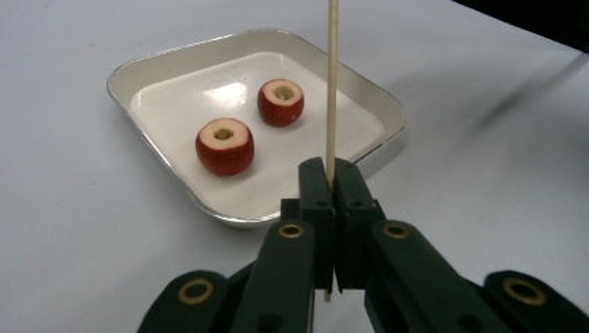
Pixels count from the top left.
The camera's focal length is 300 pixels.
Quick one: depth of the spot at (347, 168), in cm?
I'd say 9.5 centimeters.
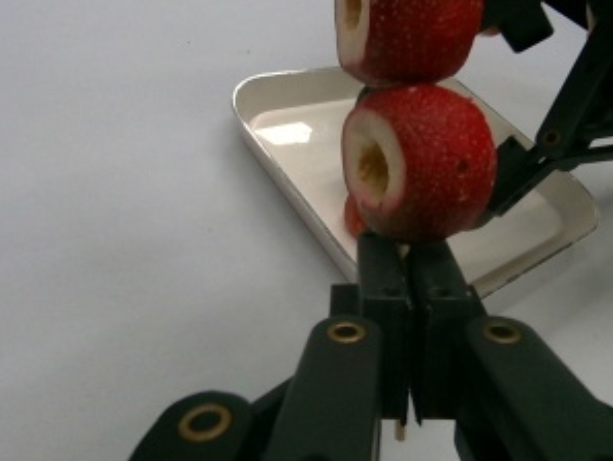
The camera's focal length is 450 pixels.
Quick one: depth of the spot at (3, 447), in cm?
I'd say 11.9 centimeters.
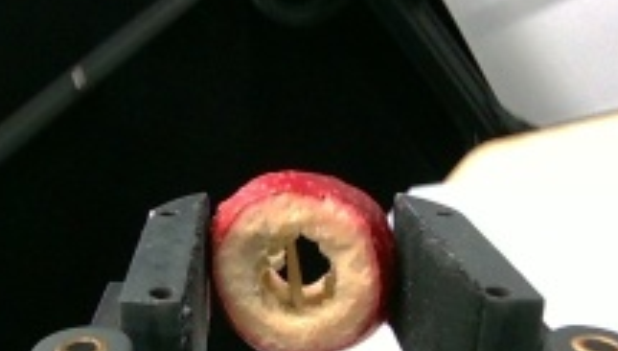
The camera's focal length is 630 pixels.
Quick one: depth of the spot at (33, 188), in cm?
I'd say 123.3 centimeters.
